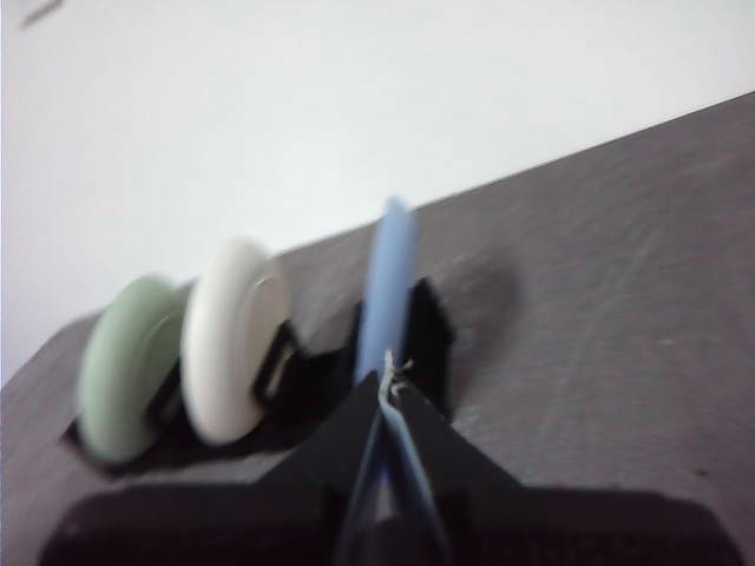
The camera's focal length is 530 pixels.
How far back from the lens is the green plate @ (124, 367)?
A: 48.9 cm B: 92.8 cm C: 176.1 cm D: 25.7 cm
A: 48.9 cm
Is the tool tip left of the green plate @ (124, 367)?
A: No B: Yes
A: No
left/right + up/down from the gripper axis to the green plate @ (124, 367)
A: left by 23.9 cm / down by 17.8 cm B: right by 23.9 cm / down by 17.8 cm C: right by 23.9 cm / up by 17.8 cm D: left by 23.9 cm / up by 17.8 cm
A: left by 23.9 cm / down by 17.8 cm
